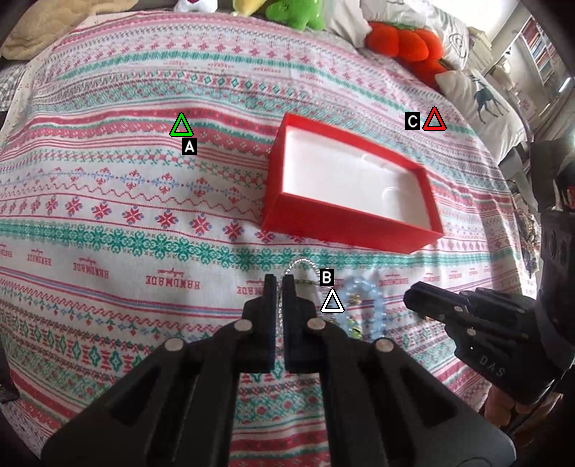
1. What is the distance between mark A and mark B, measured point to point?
0.226 metres
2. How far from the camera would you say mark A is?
0.197 metres
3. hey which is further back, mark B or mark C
mark C
